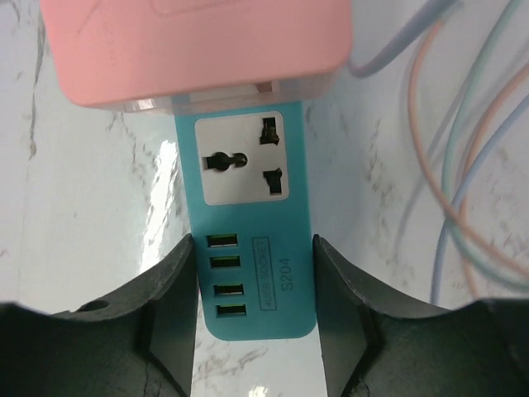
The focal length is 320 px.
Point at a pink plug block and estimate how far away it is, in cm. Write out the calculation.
Position in the image: (198, 45)
Endpoints: (54, 53), (349, 53)
Size in the image = 349 - 54 = 295 px
Physical size ≈ 7.0 cm
Depth = focal length · physical size / size in the image = 320 · 7.0 / 295 = 7.6 cm
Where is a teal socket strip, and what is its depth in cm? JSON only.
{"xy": [285, 280], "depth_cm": 13.1}
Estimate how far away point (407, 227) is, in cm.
15.6
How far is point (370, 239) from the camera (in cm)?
15.9
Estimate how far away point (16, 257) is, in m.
0.175
